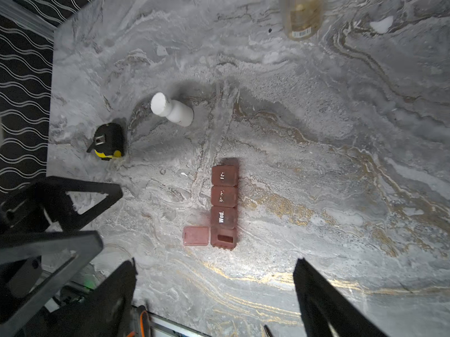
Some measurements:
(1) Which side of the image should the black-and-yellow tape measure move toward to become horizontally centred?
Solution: Right.
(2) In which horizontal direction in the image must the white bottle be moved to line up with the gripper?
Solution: Right.
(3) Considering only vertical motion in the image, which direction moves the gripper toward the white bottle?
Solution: Up.
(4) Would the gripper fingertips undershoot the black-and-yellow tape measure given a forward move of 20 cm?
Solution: Yes.
